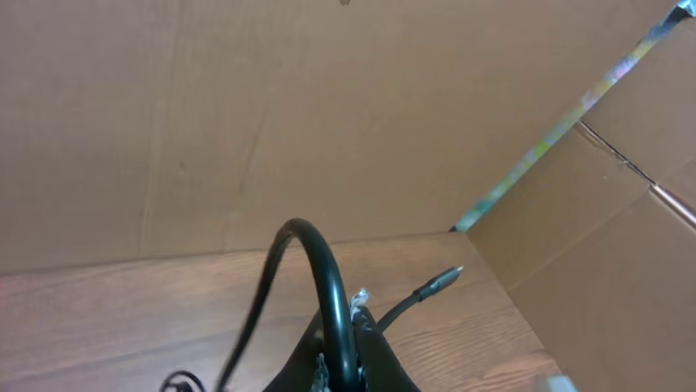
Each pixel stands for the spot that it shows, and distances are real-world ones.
Euclidean point [335, 204]–point [453, 86] ... 12.8 in.
more distant of point [632, 26] / point [226, 76] ... Point [632, 26].
point [453, 86] depth value ... 24.2 in.
distance from camera to point [636, 24] ... 26.5 in.
nearer of point [291, 143] and point [335, 204] ... Point [291, 143].
point [56, 148] distance from viewpoint ... 16.9 in.
measured distance point [56, 148] to point [226, 76] ... 8.8 in.
